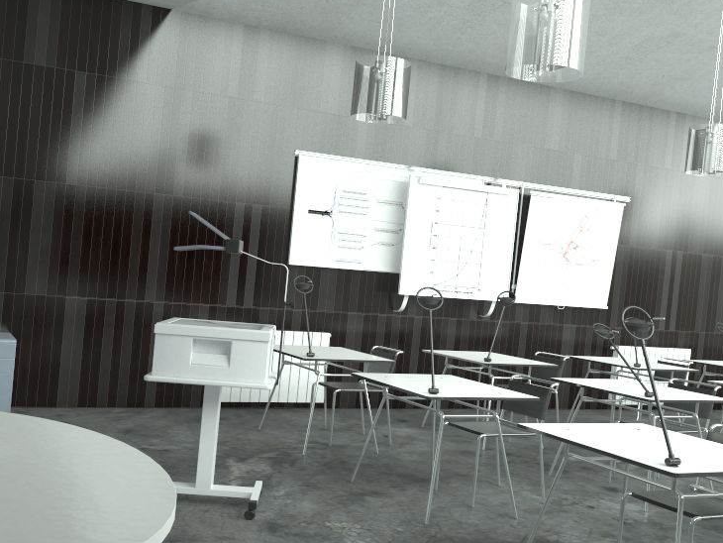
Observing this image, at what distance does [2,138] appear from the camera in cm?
660

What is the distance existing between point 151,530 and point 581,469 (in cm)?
501

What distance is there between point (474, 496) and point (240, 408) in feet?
9.75

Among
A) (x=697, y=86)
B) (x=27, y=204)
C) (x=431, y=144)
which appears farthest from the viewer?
(x=697, y=86)

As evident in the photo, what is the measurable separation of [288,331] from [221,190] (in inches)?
52.5

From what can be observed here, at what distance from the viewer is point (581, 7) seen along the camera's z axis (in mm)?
4084

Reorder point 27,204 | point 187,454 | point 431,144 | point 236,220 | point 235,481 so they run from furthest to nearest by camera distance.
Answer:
1. point 431,144
2. point 236,220
3. point 27,204
4. point 187,454
5. point 235,481

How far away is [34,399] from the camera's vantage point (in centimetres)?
677

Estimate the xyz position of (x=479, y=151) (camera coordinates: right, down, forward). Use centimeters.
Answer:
(114, -116, 850)

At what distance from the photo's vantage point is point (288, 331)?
7593 mm

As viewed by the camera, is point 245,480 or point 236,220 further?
point 236,220

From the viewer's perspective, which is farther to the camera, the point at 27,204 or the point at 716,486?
the point at 27,204

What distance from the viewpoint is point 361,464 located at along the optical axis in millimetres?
5711

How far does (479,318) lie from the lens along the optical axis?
8.57m

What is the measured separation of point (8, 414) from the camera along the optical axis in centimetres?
257

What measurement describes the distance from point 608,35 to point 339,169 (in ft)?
8.88

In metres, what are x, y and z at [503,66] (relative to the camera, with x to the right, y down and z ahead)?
(1.35, -1.94, 8.42)

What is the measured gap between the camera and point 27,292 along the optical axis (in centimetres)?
670

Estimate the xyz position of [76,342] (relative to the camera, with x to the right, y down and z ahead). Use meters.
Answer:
(-2.25, 0.56, 6.89)

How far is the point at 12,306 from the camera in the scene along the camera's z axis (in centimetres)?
666

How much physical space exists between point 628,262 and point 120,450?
7961 mm

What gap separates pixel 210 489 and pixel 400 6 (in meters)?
4.53

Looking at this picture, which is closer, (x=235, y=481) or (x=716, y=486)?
(x=235, y=481)
